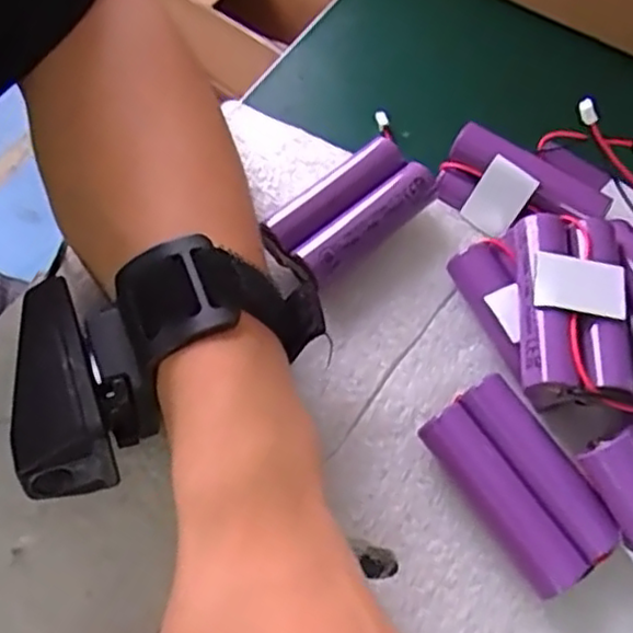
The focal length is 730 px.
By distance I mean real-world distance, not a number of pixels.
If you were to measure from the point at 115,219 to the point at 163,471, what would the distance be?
0.288ft

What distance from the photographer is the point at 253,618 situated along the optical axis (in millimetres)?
174

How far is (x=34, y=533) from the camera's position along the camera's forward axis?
244 millimetres

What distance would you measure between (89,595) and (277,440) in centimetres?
8.9

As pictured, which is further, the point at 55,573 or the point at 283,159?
the point at 283,159

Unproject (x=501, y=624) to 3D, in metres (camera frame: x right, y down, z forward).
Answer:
(0.059, 0.099, 0.238)

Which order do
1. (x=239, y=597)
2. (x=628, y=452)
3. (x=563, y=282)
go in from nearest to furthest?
(x=239, y=597) → (x=628, y=452) → (x=563, y=282)

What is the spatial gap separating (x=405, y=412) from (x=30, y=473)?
0.13 meters

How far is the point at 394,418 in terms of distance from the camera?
26.5cm

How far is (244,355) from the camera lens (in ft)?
0.70

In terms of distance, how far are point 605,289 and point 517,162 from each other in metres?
0.07

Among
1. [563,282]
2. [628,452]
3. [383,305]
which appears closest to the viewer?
[628,452]

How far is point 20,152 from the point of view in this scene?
1201mm

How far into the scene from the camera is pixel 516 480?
0.799 ft

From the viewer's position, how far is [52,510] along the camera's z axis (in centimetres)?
24.7

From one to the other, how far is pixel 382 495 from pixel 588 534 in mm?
67

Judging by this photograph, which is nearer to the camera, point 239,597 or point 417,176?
point 239,597

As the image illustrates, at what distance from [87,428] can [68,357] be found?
27mm

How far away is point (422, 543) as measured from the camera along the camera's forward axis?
0.817ft

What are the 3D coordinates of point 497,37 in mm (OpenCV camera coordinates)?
(98, -151, 390)

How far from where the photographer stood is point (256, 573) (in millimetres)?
178

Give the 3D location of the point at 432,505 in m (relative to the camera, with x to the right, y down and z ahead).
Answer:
(0.040, 0.065, 0.254)
